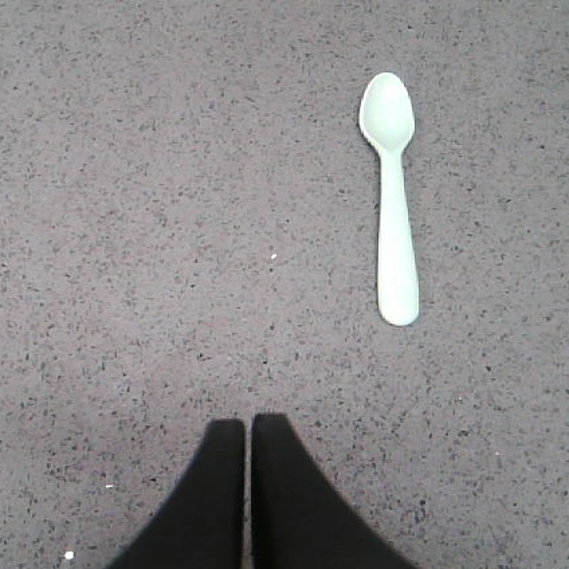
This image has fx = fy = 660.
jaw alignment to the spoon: Right by 9 cm / up by 3 cm
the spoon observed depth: 39 cm
